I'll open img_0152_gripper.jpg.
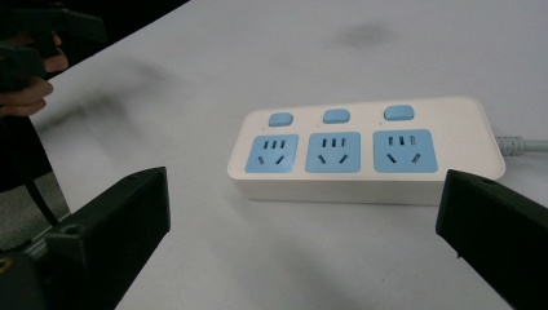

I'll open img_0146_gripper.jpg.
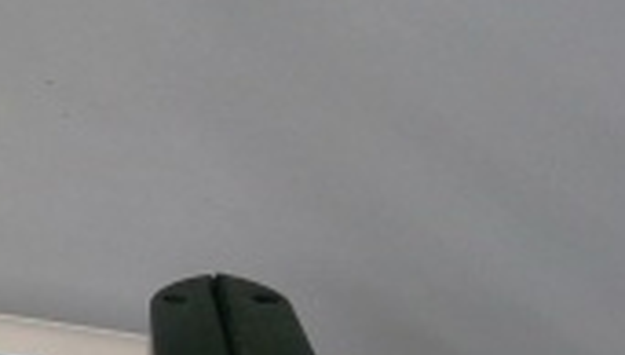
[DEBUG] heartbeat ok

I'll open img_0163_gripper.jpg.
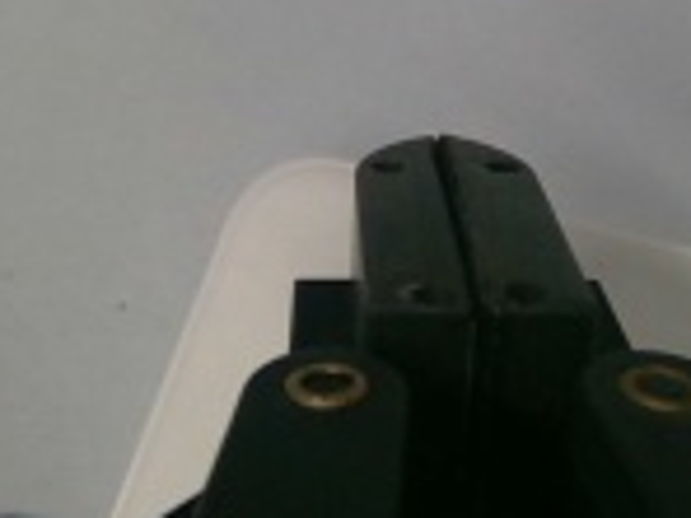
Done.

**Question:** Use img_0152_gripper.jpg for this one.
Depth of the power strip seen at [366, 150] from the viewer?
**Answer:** Judging by eye, the power strip seen at [366, 150] is 18 cm from the camera.

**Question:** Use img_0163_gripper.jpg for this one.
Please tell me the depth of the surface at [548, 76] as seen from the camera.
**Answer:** The surface at [548, 76] sits 16 cm from the camera.

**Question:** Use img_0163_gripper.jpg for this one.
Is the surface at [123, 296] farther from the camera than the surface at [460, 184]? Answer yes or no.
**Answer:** yes

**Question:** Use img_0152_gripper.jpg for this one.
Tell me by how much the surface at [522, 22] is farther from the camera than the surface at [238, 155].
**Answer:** Behind the surface at [238, 155], at a greater camera distance, sits the surface at [522, 22], by 5 cm.

